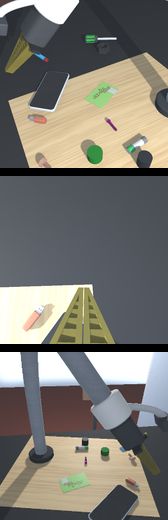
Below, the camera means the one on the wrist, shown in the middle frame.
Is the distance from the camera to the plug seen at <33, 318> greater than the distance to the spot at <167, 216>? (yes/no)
No
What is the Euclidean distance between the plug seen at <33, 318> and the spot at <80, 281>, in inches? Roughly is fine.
roughly 4 in
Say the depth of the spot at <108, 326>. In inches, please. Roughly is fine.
The spot at <108, 326> sits about 8 in away.
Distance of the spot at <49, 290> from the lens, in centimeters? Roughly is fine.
Around 22 cm.
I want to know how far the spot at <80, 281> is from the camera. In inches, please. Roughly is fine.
9 in from the camera.
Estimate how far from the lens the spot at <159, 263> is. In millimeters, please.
275 mm, roughly.
